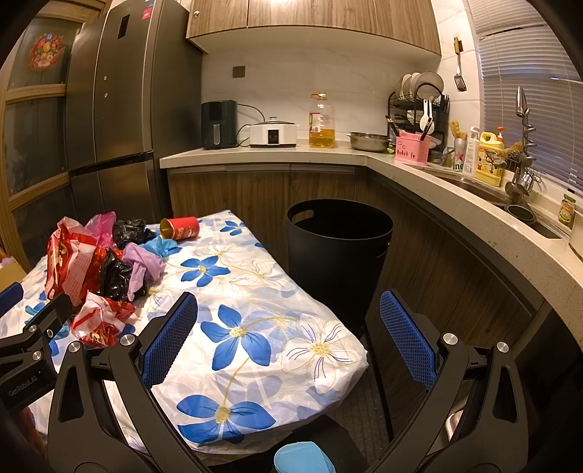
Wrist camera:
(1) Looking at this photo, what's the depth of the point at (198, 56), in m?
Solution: 1.050 m
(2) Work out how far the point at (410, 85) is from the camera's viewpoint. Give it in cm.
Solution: 91.1 cm
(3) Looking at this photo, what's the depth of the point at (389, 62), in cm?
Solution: 111.5 cm
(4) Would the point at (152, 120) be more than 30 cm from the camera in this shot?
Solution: yes
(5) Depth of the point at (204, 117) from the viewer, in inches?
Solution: 44.2 in
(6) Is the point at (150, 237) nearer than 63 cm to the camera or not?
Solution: yes
